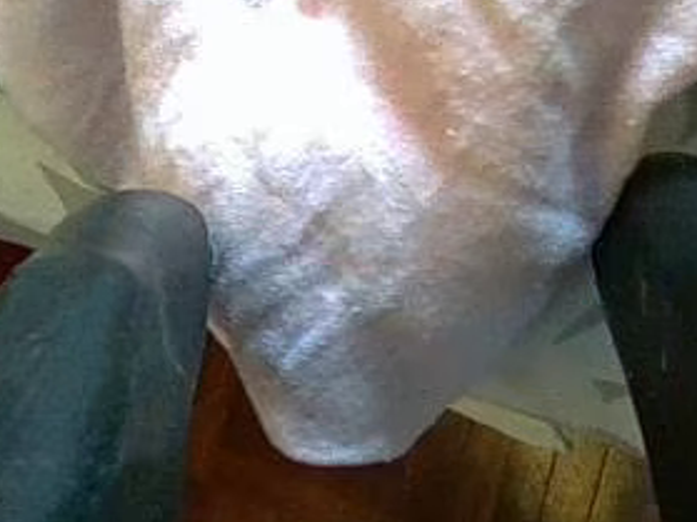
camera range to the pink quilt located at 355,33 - 9.4 centimeters
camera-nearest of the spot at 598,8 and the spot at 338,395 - the spot at 598,8
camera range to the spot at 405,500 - 57.7 centimeters
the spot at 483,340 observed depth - 10.2 centimeters
